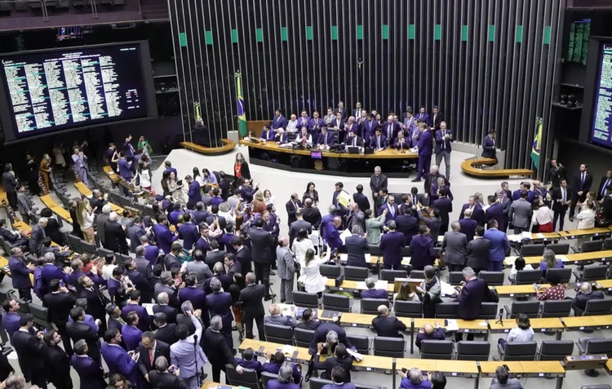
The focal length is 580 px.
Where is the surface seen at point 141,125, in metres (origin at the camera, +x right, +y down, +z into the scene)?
(-5.51, -2.32, 19.38)

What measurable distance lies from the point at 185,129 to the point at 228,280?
37.8 ft

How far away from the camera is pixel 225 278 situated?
26.9 ft

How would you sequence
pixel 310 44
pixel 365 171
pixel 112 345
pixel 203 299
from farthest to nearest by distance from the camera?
1. pixel 310 44
2. pixel 365 171
3. pixel 203 299
4. pixel 112 345

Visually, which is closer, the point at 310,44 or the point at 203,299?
the point at 203,299

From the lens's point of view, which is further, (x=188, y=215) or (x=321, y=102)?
(x=321, y=102)

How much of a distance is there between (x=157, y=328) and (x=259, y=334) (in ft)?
5.20

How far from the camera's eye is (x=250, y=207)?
11.0 m

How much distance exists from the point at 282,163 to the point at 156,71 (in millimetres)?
5640

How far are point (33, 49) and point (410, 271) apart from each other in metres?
12.3

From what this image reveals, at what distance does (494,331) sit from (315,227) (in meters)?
3.99

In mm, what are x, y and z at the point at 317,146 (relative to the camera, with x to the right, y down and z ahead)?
(310, -1260, 15141)

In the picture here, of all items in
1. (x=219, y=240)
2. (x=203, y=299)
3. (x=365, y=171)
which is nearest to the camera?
(x=203, y=299)

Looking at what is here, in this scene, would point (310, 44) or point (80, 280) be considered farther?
point (310, 44)

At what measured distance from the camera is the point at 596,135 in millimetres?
12742

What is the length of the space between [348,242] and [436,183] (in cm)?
329

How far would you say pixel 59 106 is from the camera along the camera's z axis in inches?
599

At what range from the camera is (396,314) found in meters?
8.48

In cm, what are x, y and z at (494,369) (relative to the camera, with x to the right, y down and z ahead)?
(228, 212, 698)

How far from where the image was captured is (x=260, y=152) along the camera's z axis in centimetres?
1623

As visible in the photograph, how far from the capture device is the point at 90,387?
6.66 m

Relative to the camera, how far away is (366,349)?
7.56 meters

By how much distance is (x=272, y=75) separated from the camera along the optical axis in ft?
61.4
